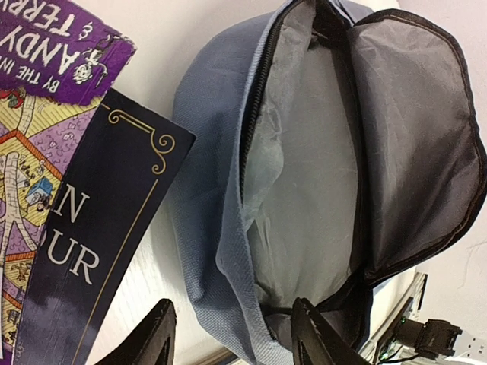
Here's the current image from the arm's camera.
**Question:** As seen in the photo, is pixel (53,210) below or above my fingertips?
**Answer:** Above.

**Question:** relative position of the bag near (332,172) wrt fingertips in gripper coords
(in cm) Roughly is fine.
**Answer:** 8 cm to the right, 0 cm up and 13 cm forward.

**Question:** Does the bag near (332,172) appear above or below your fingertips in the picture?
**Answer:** Above.

